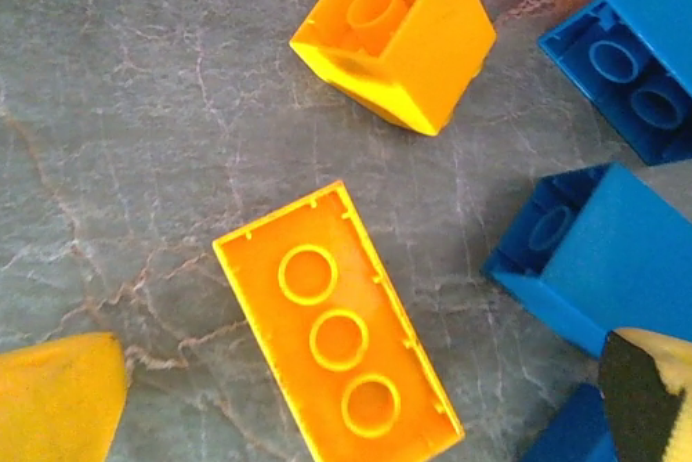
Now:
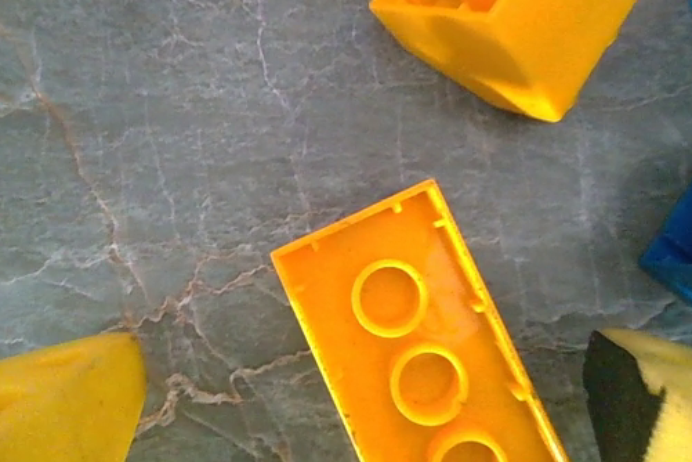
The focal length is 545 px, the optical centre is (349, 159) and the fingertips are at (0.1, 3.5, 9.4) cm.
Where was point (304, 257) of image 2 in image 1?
[240, 245]
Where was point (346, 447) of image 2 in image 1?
[275, 397]
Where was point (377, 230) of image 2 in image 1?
[298, 222]
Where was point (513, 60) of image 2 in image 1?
[400, 91]
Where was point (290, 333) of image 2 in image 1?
[227, 308]
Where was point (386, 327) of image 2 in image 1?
[305, 297]
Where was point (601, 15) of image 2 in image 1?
[465, 57]
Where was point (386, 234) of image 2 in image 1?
[304, 225]
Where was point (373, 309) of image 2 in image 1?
[295, 283]
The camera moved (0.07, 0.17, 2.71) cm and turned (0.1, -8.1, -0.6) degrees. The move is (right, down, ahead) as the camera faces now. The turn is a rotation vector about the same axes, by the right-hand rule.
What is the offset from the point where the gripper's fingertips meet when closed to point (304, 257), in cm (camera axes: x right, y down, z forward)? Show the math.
In image 1: (240, 245)
Lens distortion: small, but the parallax is too slight for a reliable depth
Depth by eye ≈ 9.5 cm
Right of the camera = (x − centre x) × depth ÷ focal length = (304 − 349) × 9.5 ÷ 545 = -0.8 cm
Down from the camera = (y − centre y) × depth ÷ focal length = (257 − 159) × 9.5 ÷ 545 = 1.7 cm
Offset = (right, down, depth) − fingertips = (-0.8, 1.7, 9.5) − (0.1, 3.5, 9.4) = (-0.9, -1.8, 0.1) cm
Between the fingers? maybe
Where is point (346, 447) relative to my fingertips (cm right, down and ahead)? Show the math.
In image 1: (275, 397)
Lens distortion: small
Without the rotation = (275, 397) rotated by (-0.1, 8.1, 0.6) degrees = (350, 396)
Shift in y = 396 − 447 = -51 px
Pixels from centre = 396 − 159 = 237 px
Depth = (focal length × move down − pixels from centre × move ahead) ÷ shift = (545 × 0.17 − 237 × 2.71) ÷ (-51) = (92.65 − 642.27) ÷ (-51) = -549.62 ÷ (-51) = 10.8 cm
Right of the camera = (x − centre x) × depth ÷ focal length = (346 − 349) × 10.8 ÷ 545 = -0.1 cm
Down from the camera = (y − centre y) × depth ÷ focal length = (447 − 159) × 10.8 ÷ 545 = 5.7 cm
Offset = (right, down, depth) − fingertips = (-0.1, 5.7, 10.8) − (0.1, 3.5, 9.4) = (-0.2, 2.2, 1.4) cm
Between the fingers? no
